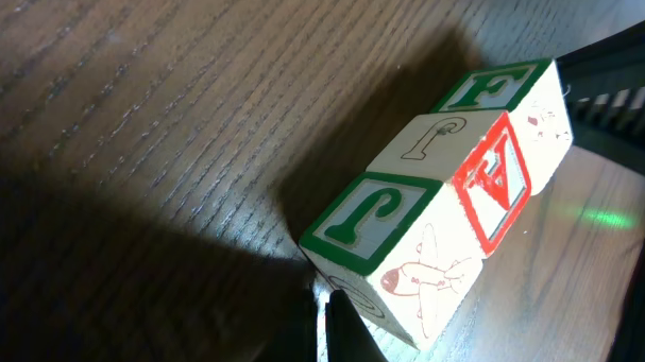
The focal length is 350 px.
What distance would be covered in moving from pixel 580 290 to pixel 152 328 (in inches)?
9.64

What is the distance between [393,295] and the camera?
0.074 metres

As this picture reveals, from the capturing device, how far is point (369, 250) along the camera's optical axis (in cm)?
7.5

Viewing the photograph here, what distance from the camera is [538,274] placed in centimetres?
17.7

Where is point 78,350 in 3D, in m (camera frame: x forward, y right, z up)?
(0.067, -0.049, -0.034)

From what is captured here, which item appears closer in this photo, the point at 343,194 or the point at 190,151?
the point at 190,151

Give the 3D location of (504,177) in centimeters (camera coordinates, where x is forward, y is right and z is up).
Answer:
(9.1, 4.8, 0.1)

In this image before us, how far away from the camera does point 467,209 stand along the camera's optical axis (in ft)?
0.276

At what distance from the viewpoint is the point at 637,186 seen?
253 mm

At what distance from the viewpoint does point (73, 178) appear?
6.4 cm

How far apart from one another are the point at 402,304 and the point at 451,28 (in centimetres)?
9.6

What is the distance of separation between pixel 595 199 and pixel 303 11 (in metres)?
0.219

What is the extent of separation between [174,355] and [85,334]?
1.9 cm

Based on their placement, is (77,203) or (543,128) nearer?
(77,203)

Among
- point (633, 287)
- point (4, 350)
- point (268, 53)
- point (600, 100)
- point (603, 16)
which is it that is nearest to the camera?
point (4, 350)

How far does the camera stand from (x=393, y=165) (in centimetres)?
9.6

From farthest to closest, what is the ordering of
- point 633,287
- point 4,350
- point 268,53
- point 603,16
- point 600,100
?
point 633,287
point 603,16
point 600,100
point 268,53
point 4,350

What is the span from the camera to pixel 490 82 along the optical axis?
110mm

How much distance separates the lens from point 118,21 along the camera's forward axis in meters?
0.066

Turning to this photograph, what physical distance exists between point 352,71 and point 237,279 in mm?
64

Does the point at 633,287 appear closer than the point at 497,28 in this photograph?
No

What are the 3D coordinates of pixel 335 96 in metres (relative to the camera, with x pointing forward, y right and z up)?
(0.096, 0.004, 0.023)

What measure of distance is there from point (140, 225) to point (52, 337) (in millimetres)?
26
